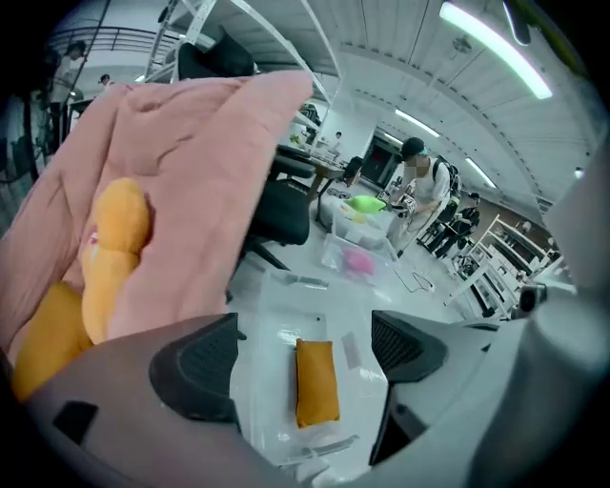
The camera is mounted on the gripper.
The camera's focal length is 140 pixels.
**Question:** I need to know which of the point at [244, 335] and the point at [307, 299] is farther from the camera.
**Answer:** point at [307, 299]

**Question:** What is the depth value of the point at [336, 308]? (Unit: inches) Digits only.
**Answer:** 33.2

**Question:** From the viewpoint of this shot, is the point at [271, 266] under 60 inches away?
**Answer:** Yes

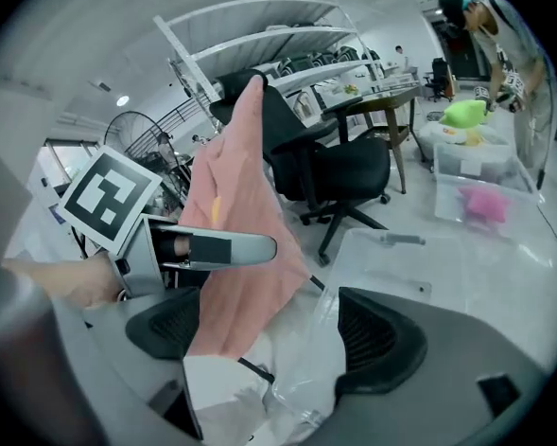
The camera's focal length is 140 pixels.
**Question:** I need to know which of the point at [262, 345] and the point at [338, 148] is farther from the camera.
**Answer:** point at [338, 148]

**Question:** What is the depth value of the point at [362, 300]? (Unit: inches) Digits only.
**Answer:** 2.3

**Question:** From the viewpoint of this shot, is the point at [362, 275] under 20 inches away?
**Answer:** No

